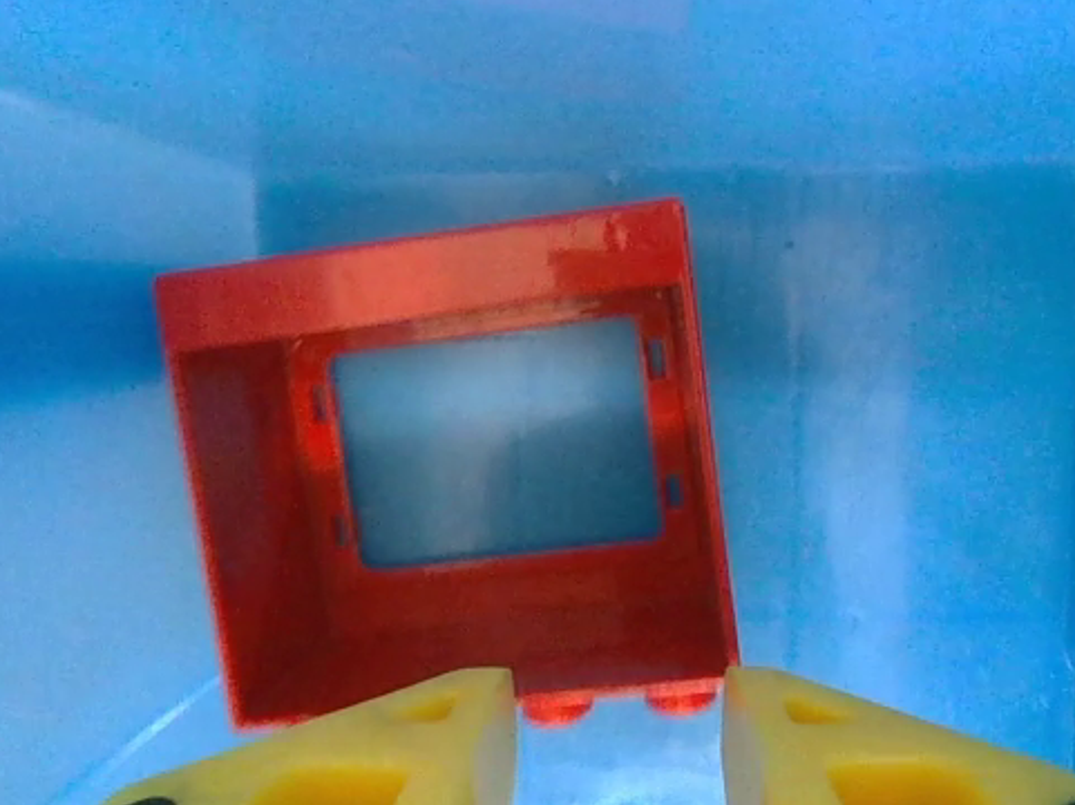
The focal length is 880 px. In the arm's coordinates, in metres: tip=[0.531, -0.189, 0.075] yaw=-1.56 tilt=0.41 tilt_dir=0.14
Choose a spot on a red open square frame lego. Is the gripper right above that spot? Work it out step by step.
Red open square frame lego: pixel (249, 519)
Where the gripper would land: (625, 661)
Offset right in the picture ≈ -0.051 m
Offset up in the picture ≈ 0.017 m
Picture right, in the arm's axes = (cos(yaw), sin(yaw)) = (cos(-1.56), sin(-1.56)) = (0.011, -1.000)
Picture up, in the arm's axes = (-sin(yaw), cos(yaw)) = (1.000, 0.011)
Move = offset right · picture right + offset up · picture up = -0.051 · (0.011, -1.000) + 0.017 · (1.000, 0.011) = (0.016, 0.051) m
New position = tip + move = (0.531, -0.189) + (0.016, 0.051) = (0.547, -0.138) m
Distance to move = √(0.016² + 0.051²) = 0.053 m
Lined up (within 0.02 m)? 0.053 ≥ 0.02, so no
